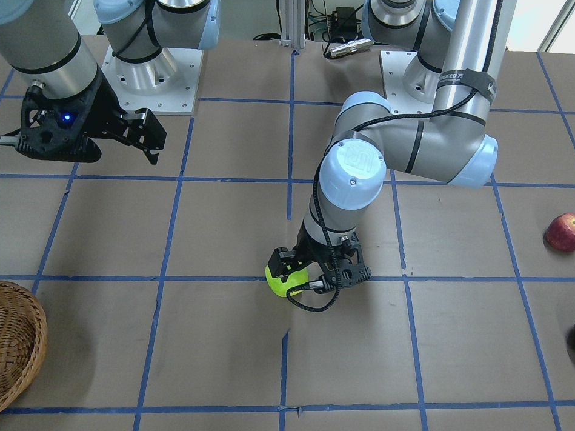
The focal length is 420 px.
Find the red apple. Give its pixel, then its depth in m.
(565, 232), 0.870 m
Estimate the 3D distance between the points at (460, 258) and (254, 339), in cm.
45.6
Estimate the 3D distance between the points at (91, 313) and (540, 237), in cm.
93.4
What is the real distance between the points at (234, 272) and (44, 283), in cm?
36.8
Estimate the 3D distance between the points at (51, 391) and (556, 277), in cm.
98.0
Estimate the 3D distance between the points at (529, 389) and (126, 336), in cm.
74.7
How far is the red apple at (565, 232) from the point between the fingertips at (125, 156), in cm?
84.0
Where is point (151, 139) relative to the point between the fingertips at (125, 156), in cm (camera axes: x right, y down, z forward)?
6.6, -1.3, -6.8
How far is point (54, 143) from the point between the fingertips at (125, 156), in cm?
18.0
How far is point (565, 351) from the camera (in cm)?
80.6
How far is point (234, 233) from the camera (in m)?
0.90
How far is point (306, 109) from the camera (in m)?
1.09
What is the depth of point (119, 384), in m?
0.74
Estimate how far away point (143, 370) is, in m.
0.75
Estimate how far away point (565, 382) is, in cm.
77.6
